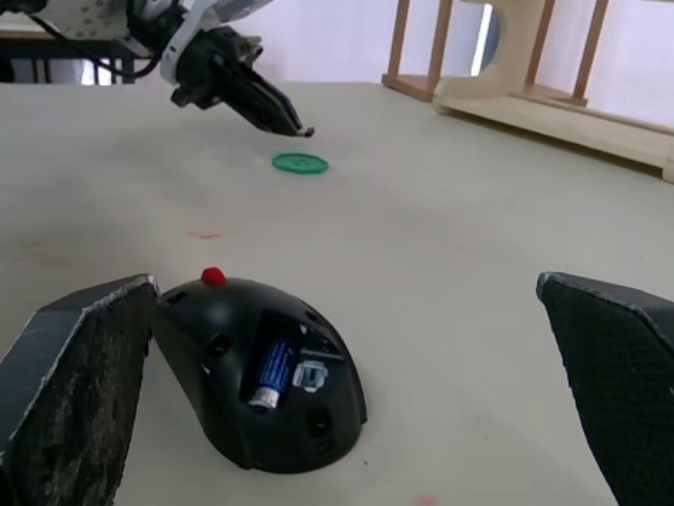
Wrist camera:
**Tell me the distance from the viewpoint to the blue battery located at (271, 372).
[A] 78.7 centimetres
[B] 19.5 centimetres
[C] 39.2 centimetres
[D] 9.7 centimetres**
[B] 19.5 centimetres

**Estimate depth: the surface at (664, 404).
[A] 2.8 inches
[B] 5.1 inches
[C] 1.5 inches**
[A] 2.8 inches

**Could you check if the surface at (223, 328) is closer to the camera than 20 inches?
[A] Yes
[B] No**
[A] Yes

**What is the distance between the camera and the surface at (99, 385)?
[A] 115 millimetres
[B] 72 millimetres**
[B] 72 millimetres

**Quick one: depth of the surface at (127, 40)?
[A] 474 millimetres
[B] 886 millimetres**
[A] 474 millimetres

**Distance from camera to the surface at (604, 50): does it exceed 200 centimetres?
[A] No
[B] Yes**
[A] No

